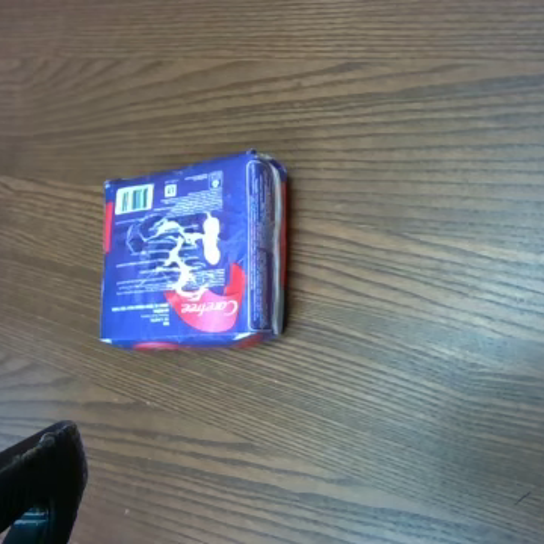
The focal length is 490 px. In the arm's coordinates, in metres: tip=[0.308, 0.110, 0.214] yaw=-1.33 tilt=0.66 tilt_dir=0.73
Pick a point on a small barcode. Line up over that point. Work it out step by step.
Small barcode: pixel (135, 198)
Where the gripper would land: (445, 377)
Gap right in the picture ≈ -0.200 m
Gap up in the picture ≈ 0.117 m
Picture right, in the arm's axes = (cos(yaw), sin(yaw)) = (cos(-1.33), sin(-1.33)) = (0.238, -0.971)
Picture up, in the arm's axes = (-sin(yaw), cos(yaw)) = (0.971, 0.238)
Move = gap right × picture right + gap up × picture up = -0.200 × (0.238, -0.971) + 0.117 × (0.971, 0.238) = (0.066, 0.222) m
Goal = tip + move = (0.308, 0.110) + (0.066, 0.222) = (0.374, 0.332) m
Distance to move = √(0.066² + 0.222²) = 0.232 m
Lined up already (within 0.02 m)? 0.232 ≥ 0.02, so no
